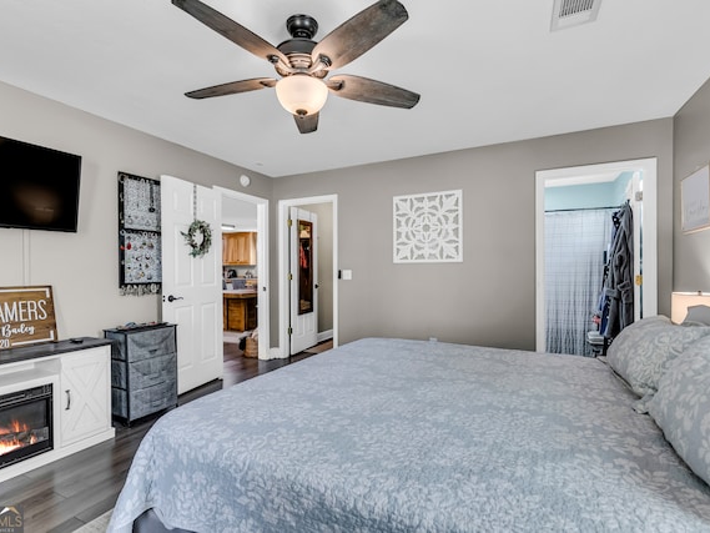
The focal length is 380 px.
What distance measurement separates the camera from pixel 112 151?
3146mm

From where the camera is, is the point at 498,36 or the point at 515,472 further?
the point at 498,36

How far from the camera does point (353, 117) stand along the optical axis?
3.19 m

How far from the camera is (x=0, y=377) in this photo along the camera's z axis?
2.33 m

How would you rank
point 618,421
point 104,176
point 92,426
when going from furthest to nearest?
point 104,176
point 92,426
point 618,421

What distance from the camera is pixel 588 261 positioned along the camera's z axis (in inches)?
181

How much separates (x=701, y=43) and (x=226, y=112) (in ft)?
10.2

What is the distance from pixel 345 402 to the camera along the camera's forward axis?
5.13 feet

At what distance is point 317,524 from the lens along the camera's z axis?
1025 mm

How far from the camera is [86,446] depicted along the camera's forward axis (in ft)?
8.36

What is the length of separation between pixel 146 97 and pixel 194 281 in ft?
5.72

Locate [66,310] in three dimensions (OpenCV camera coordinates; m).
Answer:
(-2.22, 0.33, 2.83)

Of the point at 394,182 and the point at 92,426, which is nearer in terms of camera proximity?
the point at 92,426

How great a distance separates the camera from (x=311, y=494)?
3.40 feet

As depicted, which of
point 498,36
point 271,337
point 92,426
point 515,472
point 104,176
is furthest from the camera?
point 271,337

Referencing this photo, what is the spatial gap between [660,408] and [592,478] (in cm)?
48

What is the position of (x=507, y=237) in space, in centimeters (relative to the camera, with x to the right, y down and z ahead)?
(154, -29, 388)

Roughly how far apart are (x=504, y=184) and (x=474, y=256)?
0.79m

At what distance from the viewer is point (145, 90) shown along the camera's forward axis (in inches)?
103

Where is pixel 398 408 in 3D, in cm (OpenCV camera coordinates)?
(17, 56, 150)

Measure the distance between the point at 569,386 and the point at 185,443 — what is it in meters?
1.64

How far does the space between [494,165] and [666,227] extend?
1.54 metres

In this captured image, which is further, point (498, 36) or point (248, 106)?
point (248, 106)
